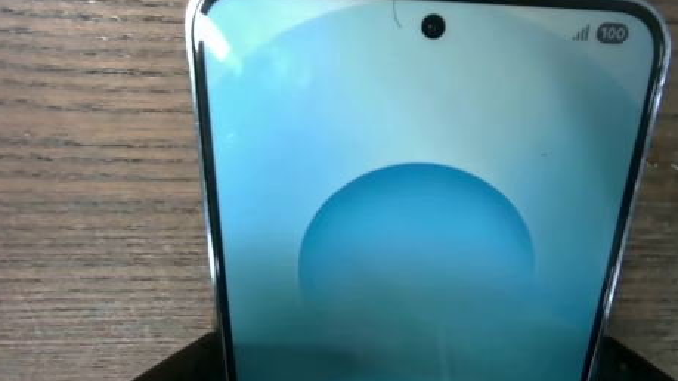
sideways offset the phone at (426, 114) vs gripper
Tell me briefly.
Roughly 0.003 meters to the right.
